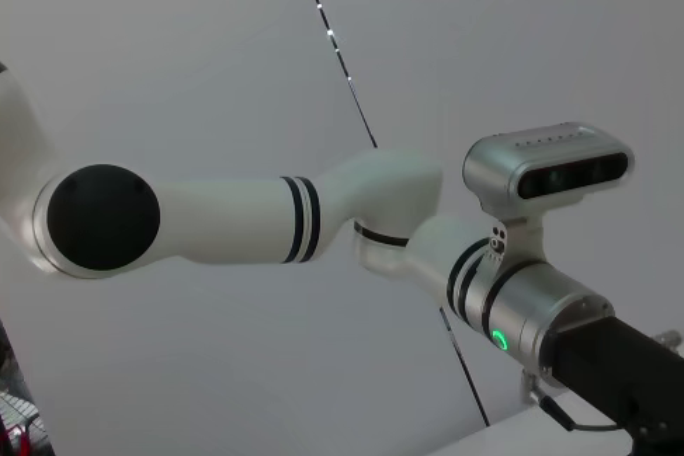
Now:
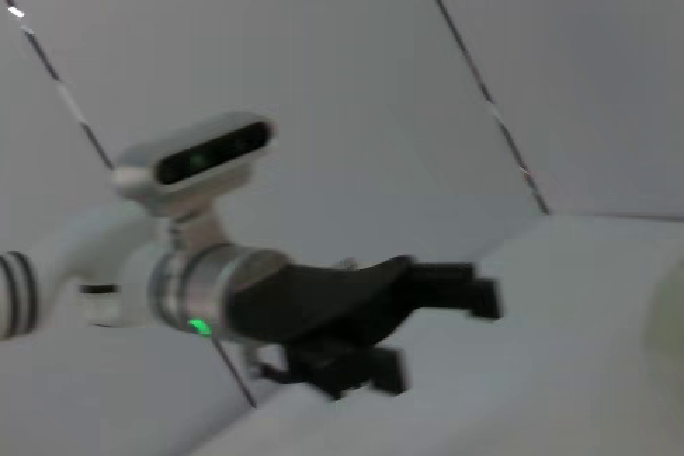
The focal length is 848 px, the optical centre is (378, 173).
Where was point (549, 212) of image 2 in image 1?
out of view
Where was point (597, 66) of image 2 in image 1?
out of view
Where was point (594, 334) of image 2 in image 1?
out of view
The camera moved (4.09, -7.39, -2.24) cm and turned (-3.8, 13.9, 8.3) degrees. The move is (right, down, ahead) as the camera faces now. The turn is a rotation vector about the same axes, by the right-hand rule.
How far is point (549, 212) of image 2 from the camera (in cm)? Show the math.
In image 1: out of view, so can't triangulate
Estimated depth ≈ 101.7 cm
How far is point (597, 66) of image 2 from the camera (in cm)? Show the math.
In image 1: out of view, so can't triangulate
Estimated depth ≈ 80.6 cm
